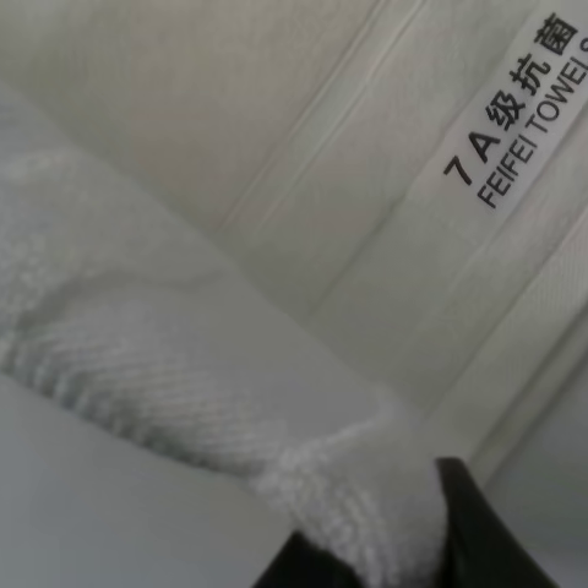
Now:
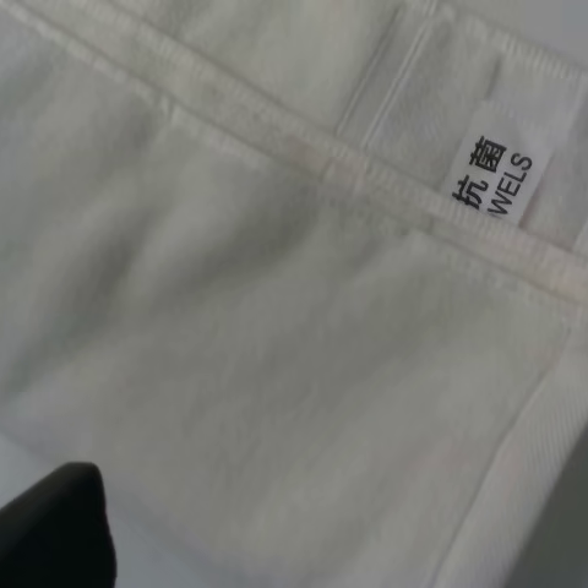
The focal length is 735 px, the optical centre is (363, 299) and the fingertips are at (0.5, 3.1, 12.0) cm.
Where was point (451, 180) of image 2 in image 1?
[511, 56]
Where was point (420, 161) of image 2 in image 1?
[482, 26]
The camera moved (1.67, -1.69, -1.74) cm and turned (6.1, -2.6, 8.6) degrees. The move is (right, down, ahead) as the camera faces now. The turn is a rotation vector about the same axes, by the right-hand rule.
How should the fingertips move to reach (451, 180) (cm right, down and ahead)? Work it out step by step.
In image 1: (511, 56)
Lens distortion: small
Without the rotation = (511, 56) rotated by (-6.1, 2.6, -8.6) degrees = (509, 117)
Parallax in y = 117 - 180 = -63 px
Pixels from centre = 117 - 299 = -182 px
Depth = (focal length * move down - pixels from centre * move ahead) / parallax = (735 * (-1.69) - (-182) * (-1.74)) / (-63) = (-1242.15 - 316.68) / (-63) = -1558.83 / (-63) = 24.7 cm
Right of the camera = (x - centre x) * depth / focal length = (451 - 363) * 24.7 / 735 = 3.0 cm
Down from the camera = (y - centre y) * depth / focal length = (180 - 299) * 24.7 / 735 = -4.0 cm
Offset = (right, down, depth) - fingertips = (3.0, -4.0, 24.7) - (0.5, 3.1, 12.0) = (2.5, -7.1, 12.7) cm
If I closed now, would that point be between the fingertips? no
